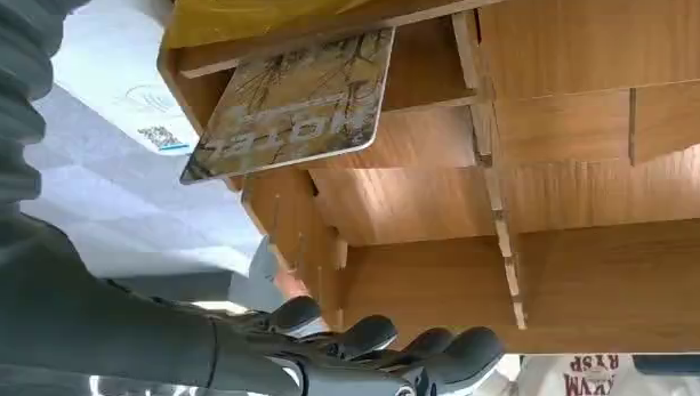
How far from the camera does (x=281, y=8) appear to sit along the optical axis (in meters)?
0.163

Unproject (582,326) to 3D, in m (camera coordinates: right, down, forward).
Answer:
(0.106, 0.059, 0.216)

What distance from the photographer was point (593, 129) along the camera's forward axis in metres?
0.184

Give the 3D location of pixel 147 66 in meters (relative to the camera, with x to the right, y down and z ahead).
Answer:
(-0.093, -0.060, 0.234)

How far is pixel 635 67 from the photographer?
0.151 meters

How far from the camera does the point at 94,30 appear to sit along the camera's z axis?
216 millimetres

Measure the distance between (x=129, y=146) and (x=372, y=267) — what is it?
76.52 inches

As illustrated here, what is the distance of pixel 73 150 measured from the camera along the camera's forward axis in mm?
2041

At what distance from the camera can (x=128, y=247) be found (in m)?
2.971

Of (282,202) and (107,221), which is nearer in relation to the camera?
(282,202)

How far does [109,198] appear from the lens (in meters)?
2.406

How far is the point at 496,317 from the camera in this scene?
23.5 centimetres

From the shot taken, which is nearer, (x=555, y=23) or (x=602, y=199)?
(x=555, y=23)

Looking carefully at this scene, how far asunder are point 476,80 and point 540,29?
0.028 metres

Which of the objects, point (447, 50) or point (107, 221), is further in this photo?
point (107, 221)

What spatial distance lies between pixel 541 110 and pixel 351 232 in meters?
0.129

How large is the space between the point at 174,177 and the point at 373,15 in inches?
85.21

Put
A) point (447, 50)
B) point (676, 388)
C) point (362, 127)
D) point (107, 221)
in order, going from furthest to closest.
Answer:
point (107, 221) > point (676, 388) > point (447, 50) > point (362, 127)

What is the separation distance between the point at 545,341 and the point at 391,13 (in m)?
0.162

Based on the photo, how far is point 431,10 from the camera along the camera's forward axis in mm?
138

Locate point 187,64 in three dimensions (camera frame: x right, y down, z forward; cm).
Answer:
(-5.5, -4.5, 17.2)

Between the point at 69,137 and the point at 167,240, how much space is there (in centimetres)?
98.8

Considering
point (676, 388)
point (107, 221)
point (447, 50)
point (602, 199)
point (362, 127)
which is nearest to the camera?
point (362, 127)
